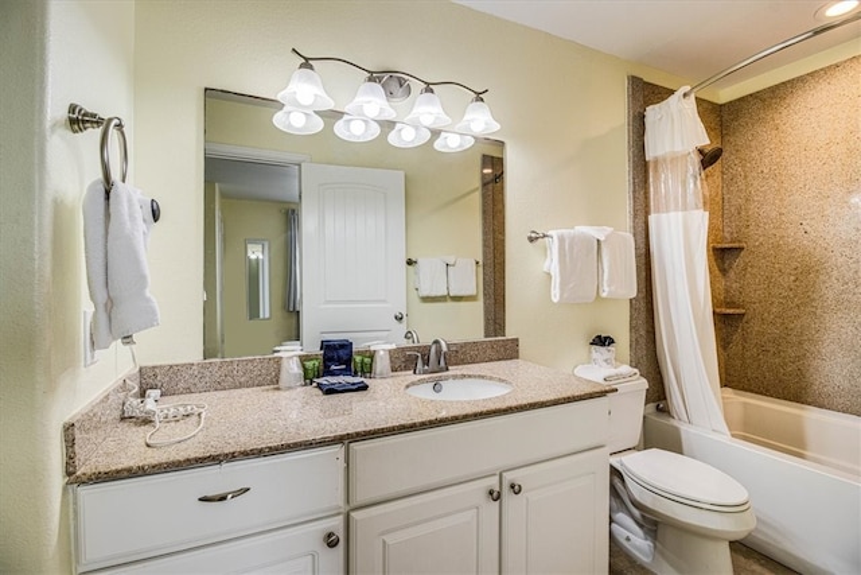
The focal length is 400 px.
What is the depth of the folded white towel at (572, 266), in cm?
190.4
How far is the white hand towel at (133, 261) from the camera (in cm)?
85.2
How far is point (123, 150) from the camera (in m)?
0.854
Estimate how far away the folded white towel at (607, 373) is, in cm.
191.5
